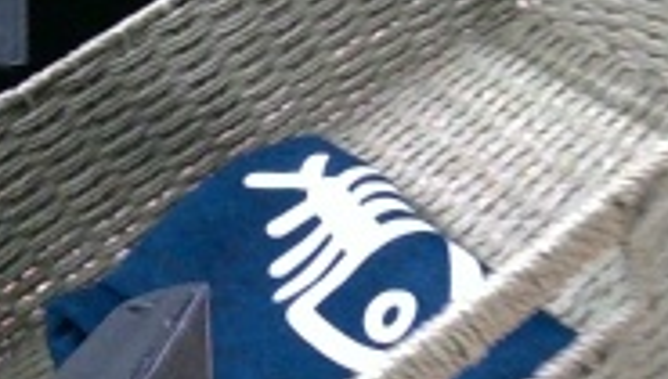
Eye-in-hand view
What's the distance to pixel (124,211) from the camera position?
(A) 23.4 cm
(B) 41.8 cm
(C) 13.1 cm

B

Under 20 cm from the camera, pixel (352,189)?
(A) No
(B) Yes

A

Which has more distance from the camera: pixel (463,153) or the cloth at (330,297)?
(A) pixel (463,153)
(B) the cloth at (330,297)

A

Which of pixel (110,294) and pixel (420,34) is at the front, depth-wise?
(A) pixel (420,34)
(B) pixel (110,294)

B

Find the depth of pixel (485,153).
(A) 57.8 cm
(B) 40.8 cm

B

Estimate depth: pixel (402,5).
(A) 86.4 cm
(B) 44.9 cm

B

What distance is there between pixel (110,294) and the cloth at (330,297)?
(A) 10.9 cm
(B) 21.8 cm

A

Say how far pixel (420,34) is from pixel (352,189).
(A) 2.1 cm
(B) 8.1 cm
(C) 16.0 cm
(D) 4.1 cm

C

